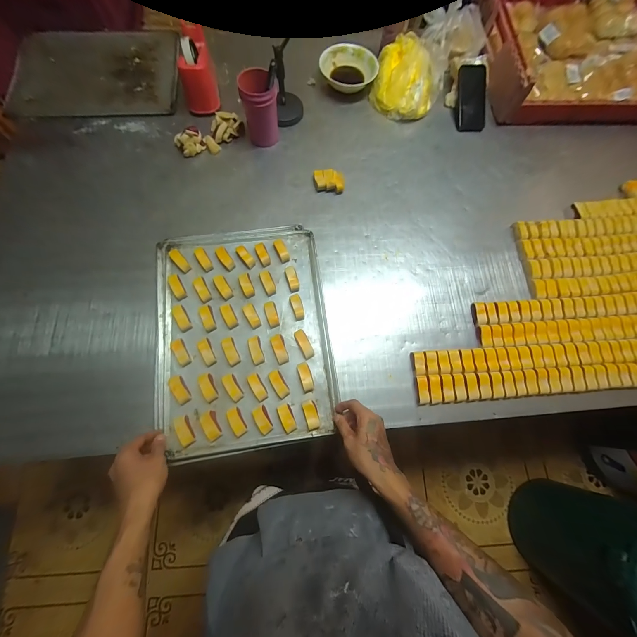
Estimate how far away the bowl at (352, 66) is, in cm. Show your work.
Opposite edges: (318, 66), (379, 66)
Physical size across the view ≈ 17.9 cm
Size in the image = 379 − 318 = 61 px
Focal length ≈ 270 px
Distance = focal length × physical size ÷ size in the image = 270 × 17.9 ÷ 61 = 79.2 cm
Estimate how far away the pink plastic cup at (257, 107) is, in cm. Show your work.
Opposite edges: (253, 67), (270, 147)
Physical size across the view ≈ 20.5 cm
Size in the image = √((270 − 253)² + (147 − 67)²) = 82 px
Distance = focal length × physical size ÷ size in the image = 270 × 20.5 ÷ 82 = 67.5 cm
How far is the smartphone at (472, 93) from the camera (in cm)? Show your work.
Opposite edges: (472, 63), (469, 131)
Physical size across the view ≈ 19.7 cm
Size in the image = √((472 − 469)² + (131 − 63)²) = 68 px
Distance = focal length × physical size ÷ size in the image = 270 × 19.7 ÷ 68 = 78.2 cm
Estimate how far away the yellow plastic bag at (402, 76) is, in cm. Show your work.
Opposite edges: (409, 32), (408, 120)
Physical size across the view ≈ 25.6 cm
Size in the image = √((409 − 408)² + (120 − 32)²) = 88 px
Distance = focal length × physical size ÷ size in the image = 270 × 25.6 ÷ 88 = 78.5 cm
